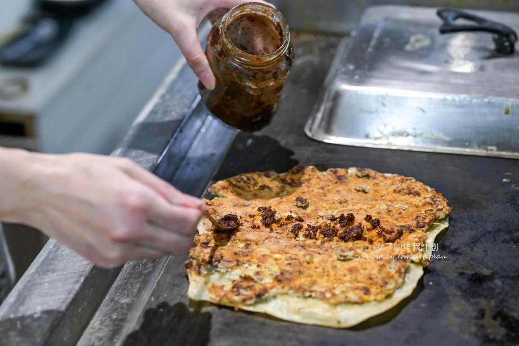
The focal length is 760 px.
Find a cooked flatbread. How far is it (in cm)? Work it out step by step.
Location: (316, 243)
Endpoints: (190, 258), (447, 224)
Size in pixels = √((447 − 190)² + (258 − 224)²) = 259 px
Actual size ≈ 23.0 cm
Distance from the camera = focal length × actual size / size in pixels = 760 × 23.0 / 259 = 67.5 cm
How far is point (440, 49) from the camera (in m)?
0.916
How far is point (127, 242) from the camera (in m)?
0.547
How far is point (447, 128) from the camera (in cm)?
81.9
